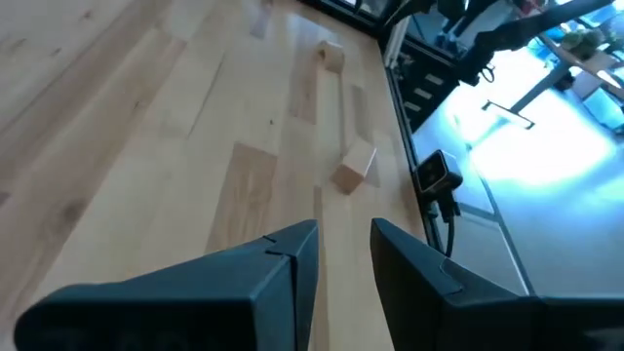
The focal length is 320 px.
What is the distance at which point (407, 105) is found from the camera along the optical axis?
806 mm

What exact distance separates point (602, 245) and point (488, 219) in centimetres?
121.8

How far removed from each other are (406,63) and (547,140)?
3.462m

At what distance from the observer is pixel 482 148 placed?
2.647 metres

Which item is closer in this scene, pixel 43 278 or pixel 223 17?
pixel 43 278

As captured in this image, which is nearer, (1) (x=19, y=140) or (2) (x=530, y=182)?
(1) (x=19, y=140)

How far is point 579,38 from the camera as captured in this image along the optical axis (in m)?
2.664

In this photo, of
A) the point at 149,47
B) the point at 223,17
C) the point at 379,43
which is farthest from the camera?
the point at 379,43

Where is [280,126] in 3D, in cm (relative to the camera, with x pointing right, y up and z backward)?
(-4.1, 6.2, -37.4)

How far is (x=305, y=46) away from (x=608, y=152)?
4948 millimetres

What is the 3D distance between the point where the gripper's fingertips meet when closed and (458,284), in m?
0.051

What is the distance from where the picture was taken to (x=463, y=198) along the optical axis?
2.070m

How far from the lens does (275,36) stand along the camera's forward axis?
501 mm

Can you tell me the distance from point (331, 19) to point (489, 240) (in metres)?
1.773

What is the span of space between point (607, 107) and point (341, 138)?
15.671 ft

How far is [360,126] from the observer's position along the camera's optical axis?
44.8cm

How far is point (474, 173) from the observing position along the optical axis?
2340 millimetres

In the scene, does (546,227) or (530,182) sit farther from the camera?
(530,182)

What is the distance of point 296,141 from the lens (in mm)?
369

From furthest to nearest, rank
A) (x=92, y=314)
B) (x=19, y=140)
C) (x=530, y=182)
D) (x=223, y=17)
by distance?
(x=530, y=182)
(x=223, y=17)
(x=19, y=140)
(x=92, y=314)

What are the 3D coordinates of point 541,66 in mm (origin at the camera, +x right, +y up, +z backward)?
(2373, 1174, -3276)

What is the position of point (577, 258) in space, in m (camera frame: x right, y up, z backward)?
(1.840, -0.561, -2.190)

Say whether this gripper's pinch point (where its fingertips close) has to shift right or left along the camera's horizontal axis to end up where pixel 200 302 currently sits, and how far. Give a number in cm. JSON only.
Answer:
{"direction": "left", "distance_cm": 2.3}

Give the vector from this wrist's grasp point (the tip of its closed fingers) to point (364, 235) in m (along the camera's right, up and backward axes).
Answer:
(0.040, -0.039, -0.216)

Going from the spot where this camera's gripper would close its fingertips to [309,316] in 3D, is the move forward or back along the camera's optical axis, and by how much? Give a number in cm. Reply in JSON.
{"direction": "back", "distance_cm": 2.4}

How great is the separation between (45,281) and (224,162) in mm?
159

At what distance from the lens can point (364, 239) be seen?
0.321 meters
